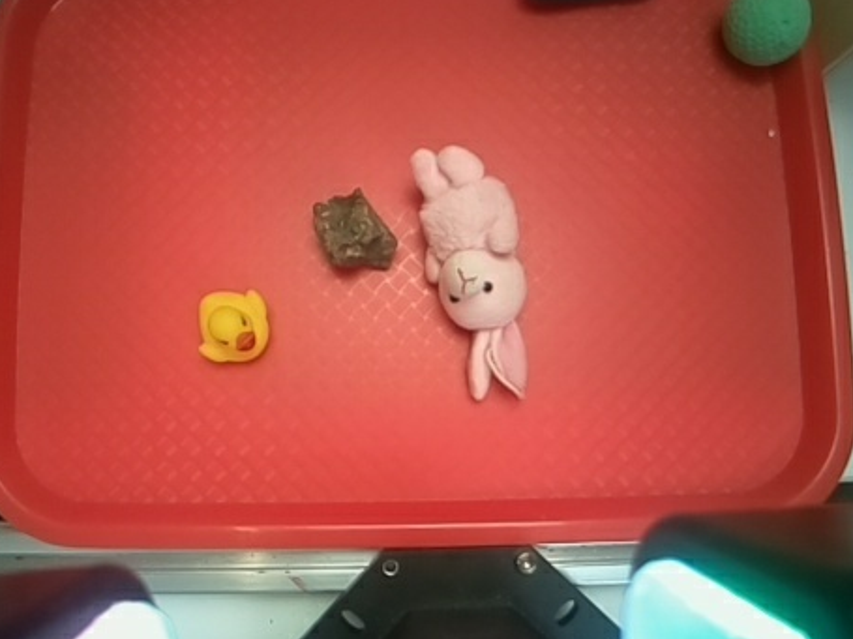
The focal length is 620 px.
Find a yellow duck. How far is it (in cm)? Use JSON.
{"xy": [237, 326], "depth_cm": 27.5}
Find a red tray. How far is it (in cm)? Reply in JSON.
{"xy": [120, 79], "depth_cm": 29.5}
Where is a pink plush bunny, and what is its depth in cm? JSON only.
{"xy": [473, 263], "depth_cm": 26.4}
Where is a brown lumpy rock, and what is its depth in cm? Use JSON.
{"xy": [357, 231], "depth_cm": 26.9}
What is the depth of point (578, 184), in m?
0.30
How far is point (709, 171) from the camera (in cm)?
30.3
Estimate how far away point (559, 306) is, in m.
0.29
